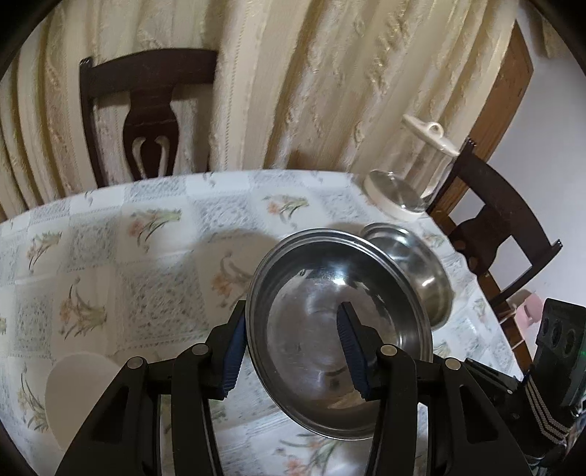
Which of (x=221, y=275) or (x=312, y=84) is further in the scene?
(x=312, y=84)

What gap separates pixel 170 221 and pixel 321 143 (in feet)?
2.039

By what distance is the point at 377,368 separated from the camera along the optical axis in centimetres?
7.0

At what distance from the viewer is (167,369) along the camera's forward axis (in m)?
0.067

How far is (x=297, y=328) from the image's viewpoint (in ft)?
0.500

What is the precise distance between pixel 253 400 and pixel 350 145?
71.0 centimetres

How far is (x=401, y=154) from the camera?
0.424 m

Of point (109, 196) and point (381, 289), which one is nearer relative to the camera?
point (381, 289)

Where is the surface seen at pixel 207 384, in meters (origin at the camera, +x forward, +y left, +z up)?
(0.062, 0.029, -0.050)

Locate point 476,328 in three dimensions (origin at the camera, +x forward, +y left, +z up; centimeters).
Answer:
(28.6, -33.5, -16.1)

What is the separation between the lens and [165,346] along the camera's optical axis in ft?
0.567

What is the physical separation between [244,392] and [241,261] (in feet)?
0.489

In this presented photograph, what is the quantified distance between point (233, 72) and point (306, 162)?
47.7 cm

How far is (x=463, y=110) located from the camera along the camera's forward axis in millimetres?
681

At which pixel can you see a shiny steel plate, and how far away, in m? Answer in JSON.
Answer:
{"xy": [314, 351], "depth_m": 0.148}

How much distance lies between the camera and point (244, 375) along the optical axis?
17.8cm

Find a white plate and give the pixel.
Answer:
[72, 388]

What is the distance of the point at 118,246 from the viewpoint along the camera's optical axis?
22.2 cm

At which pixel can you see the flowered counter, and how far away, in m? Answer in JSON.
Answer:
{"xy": [108, 264], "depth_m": 0.203}
